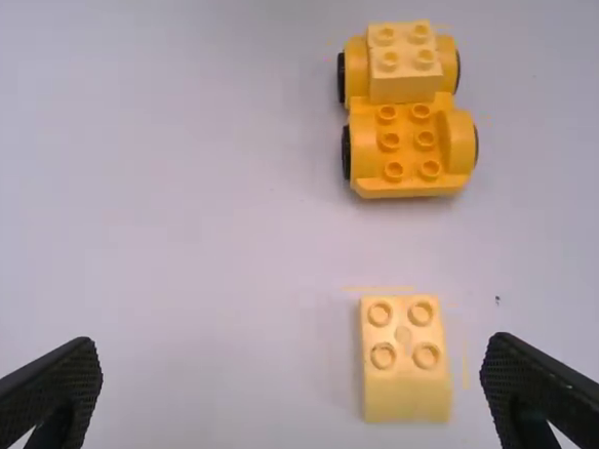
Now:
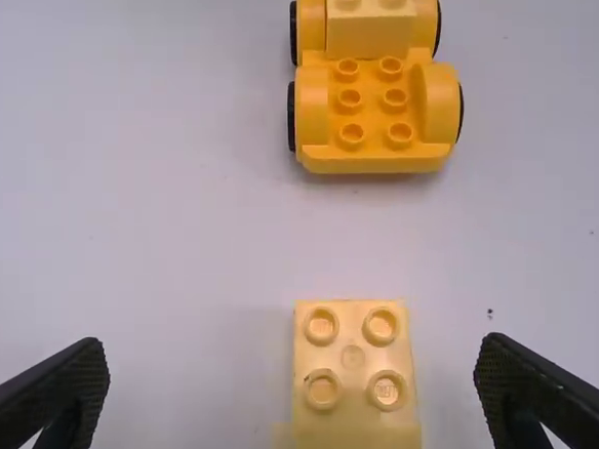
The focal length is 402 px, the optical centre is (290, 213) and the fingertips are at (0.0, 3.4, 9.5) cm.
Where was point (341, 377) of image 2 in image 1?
[396, 348]
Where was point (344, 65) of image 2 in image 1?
[384, 110]
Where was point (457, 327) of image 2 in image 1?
[474, 311]
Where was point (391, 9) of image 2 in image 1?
[422, 70]
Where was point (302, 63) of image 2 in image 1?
[350, 108]
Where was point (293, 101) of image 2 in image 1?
[349, 144]
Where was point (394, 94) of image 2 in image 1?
[425, 136]
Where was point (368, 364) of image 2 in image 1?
[413, 338]
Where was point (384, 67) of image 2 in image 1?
[416, 112]
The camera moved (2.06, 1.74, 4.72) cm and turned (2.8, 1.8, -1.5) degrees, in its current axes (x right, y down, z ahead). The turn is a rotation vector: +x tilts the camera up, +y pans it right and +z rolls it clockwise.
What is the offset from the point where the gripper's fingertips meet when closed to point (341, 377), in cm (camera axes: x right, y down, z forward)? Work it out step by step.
In image 1: (396, 348)
Lens distortion: small
With the camera's turn undone = (396, 348) rotated by (-2.8, -1.8, 1.5) degrees = (381, 372)
Shift in x = 381 - 341 = 40 px
Pixels from centre = 381 - 290 = 91 px
Depth = (focal length * move right - pixels from centre * move ahead) / shift = (402 * 2.06 - 91 * 4.72) / 40 = (828.12 - 429.52) / 40 = 398.6 / 40 = 10.0 cm
Right of the camera = (x - centre x) * depth / focal length = (341 - 290) * 10.0 / 402 = 1.3 cm
Down from the camera = (y - centre y) * depth / focal length = (377 - 213) * 10.0 / 402 = 4.1 cm
From the fingertips = (right, down, depth) - fingertips = (1.3, 4.1, 10.0) - (0.0, 3.4, 9.5) = (1.3, 0.7, 0.5) cm
Would closing now pinch that exact spot? yes
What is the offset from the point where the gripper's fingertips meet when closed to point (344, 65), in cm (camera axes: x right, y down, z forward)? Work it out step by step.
In image 1: (384, 110)
Lens distortion: small
With the camera's turn undone = (384, 110) rotated by (-2.8, -1.8, 1.5) degrees = (372, 134)
Shift in y = 134 - 65 = 69 px
Pixels from centre = 134 - 213 = -79 px
Depth = (focal length * move down - pixels from centre * move ahead) / shift = (402 * 1.74 - (-79) * 4.72) / 69 = (699.48 - (-372.88)) / 69 = 1072.36 / 69 = 15.5 cm
Right of the camera = (x - centre x) * depth / focal length = (344 - 290) * 15.5 / 402 = 2.1 cm
Down from the camera = (y - centre y) * depth / focal length = (65 - 213) * 15.5 / 402 = -5.7 cm
From the fingertips = (right, down, depth) - fingertips = (2.1, -5.7, 15.5) - (0.0, 3.4, 9.5) = (2.1, -9.1, 6.0) cm
Would closing now pinch that exact spot? no
